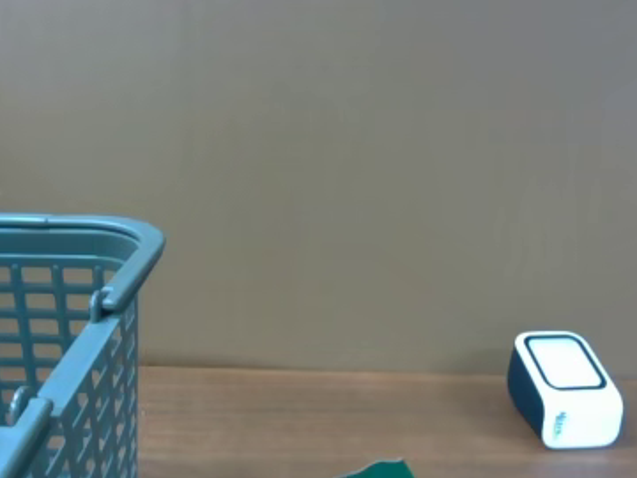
<question>What's the actual width across the small white box scanner? Use cm.</question>
<answer>approx. 10.5 cm</answer>
